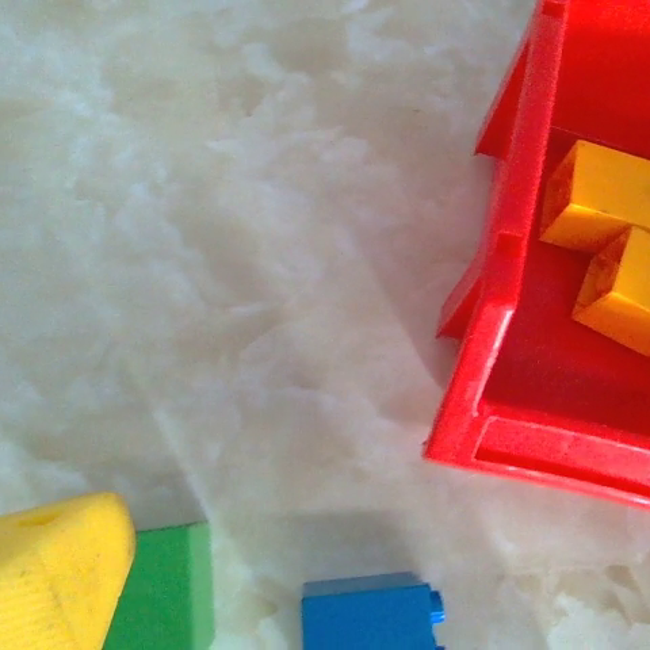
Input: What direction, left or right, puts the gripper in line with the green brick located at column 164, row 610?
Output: Left.
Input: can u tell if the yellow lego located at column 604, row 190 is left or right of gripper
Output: Right.
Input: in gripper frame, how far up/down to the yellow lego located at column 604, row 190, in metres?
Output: Up: 0.030 metres.
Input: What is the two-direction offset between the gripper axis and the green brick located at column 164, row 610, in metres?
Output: Left: 0.066 metres, then down: 0.065 metres.
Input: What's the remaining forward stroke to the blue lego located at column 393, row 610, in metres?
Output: 0.036 metres.
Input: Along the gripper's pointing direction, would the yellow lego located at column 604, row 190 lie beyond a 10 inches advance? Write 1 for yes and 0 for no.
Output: 0
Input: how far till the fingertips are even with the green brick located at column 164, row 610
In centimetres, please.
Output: 3.0 centimetres.
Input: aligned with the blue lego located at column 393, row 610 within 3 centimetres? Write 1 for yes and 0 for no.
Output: 0
